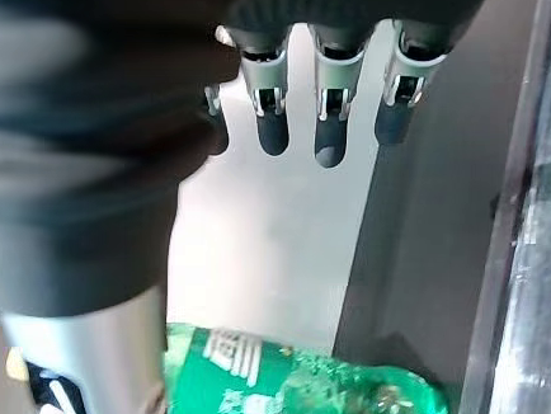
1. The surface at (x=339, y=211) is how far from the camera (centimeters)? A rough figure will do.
50 cm
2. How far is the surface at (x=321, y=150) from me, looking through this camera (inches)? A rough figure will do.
8 in
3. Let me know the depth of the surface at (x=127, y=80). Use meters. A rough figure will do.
0.05 m
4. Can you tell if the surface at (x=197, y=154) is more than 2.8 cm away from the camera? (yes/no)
yes
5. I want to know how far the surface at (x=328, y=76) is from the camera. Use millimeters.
153 mm
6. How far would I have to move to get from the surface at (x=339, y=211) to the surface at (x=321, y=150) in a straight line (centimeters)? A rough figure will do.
31 cm
